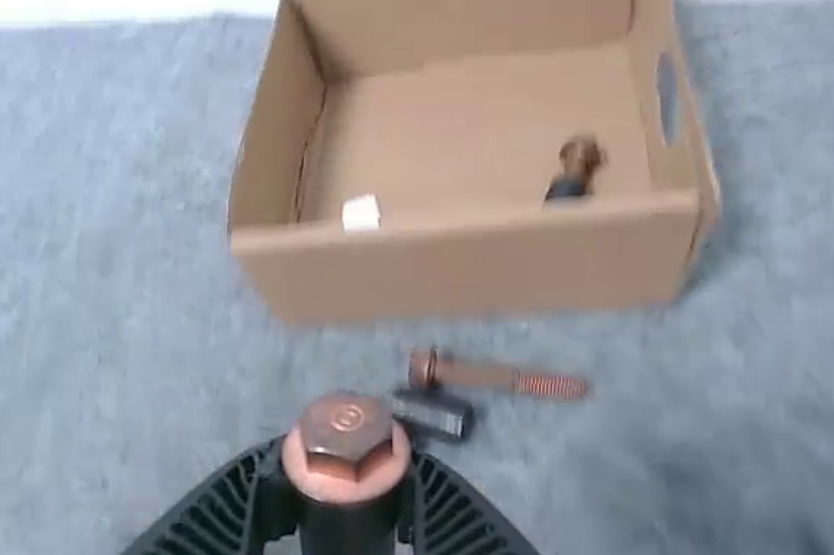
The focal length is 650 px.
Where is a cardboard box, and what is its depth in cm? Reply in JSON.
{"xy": [438, 108], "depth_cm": 38.0}
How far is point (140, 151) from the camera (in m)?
0.427
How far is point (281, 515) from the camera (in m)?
0.117
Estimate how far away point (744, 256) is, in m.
0.295
